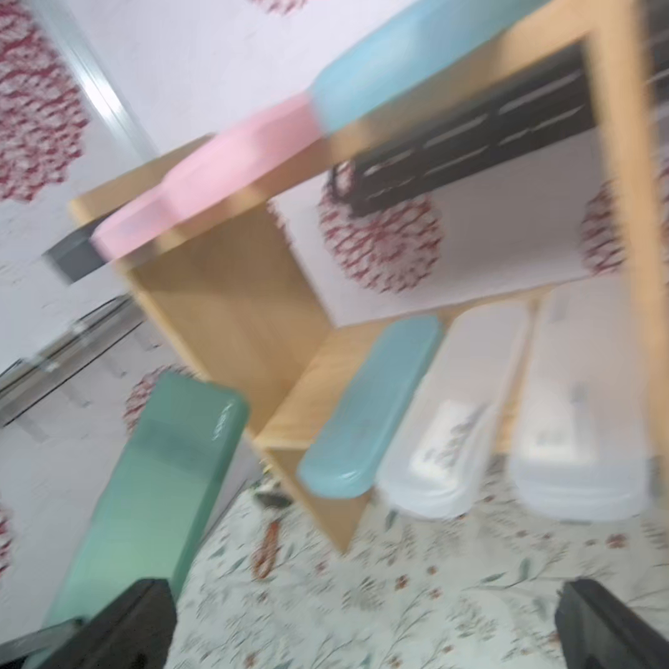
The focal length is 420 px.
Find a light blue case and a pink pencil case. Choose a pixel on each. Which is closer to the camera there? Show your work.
Light blue case: at (343, 458), depth ≈ 34.2 cm
Pink pencil case: at (239, 157), depth ≈ 18.0 cm
Comparison: 18.0 < 34.2
Closer to the camera: pink pencil case
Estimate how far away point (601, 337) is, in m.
0.31
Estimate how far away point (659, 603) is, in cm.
36.8
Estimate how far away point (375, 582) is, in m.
0.52
